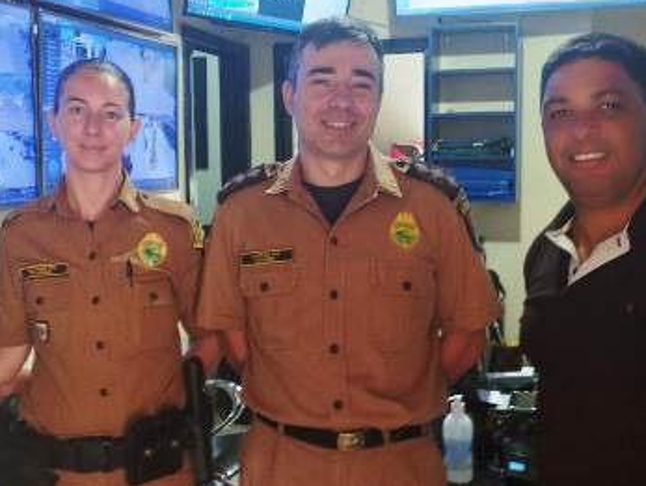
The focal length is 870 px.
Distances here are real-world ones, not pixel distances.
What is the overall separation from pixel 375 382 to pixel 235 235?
43cm

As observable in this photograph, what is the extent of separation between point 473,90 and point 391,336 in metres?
3.76

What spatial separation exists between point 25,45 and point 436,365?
70.4 inches

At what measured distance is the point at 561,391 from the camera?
1388 mm

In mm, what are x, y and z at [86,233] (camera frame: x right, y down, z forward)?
(-509, -20, 1856)

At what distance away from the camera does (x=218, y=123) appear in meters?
5.24

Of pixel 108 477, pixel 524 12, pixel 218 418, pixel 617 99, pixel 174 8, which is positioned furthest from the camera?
pixel 524 12

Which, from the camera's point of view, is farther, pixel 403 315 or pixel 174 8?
pixel 174 8

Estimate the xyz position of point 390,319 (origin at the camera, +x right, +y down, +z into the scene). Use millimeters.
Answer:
(138, 158, 1805)

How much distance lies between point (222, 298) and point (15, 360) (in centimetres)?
47

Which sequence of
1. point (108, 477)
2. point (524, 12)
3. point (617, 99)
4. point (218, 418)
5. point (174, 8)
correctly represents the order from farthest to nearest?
point (524, 12)
point (174, 8)
point (218, 418)
point (108, 477)
point (617, 99)

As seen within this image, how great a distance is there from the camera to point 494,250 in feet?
17.9

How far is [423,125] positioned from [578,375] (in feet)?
13.4

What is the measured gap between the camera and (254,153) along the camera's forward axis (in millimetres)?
5467

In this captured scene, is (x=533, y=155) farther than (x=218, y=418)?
Yes

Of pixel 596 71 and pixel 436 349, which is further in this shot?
pixel 436 349

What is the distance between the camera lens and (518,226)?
17.8 feet

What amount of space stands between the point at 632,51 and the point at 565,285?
1.28ft

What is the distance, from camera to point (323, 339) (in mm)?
1801

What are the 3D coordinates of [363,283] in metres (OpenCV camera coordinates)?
(0.08, 0.08, 1.81)

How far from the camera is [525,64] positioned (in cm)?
527

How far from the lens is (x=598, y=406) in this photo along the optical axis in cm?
131

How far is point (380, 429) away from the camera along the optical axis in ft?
5.82
